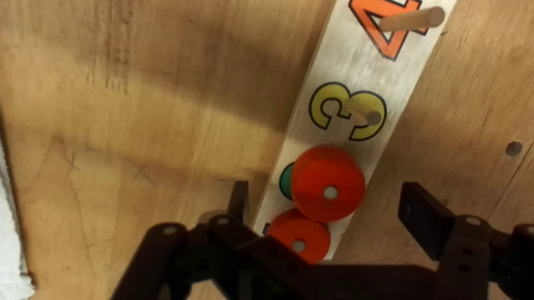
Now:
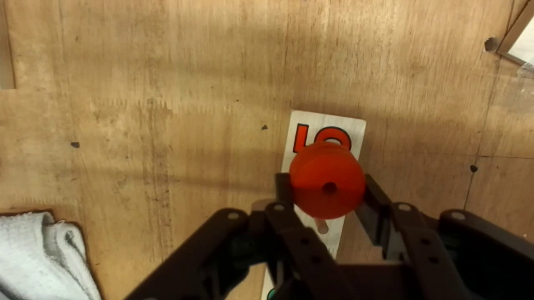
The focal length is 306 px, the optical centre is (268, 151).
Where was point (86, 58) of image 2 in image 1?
out of view
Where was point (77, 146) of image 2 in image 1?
out of view
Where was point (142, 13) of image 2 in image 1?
out of view
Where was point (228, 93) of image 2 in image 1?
out of view
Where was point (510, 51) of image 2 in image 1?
out of view
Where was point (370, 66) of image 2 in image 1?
out of view
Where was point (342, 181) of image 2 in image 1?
moved
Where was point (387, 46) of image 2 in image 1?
out of view
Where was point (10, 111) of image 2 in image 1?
out of view
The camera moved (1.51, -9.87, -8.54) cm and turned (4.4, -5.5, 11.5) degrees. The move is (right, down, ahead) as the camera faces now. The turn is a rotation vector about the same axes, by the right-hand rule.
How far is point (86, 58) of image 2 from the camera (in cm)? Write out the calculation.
Same point in image 1: out of view, so can't triangulate
Depth ≈ 21.5 cm
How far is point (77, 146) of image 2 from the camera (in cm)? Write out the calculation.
Same point in image 1: out of view, so can't triangulate
Depth ≈ 23.2 cm
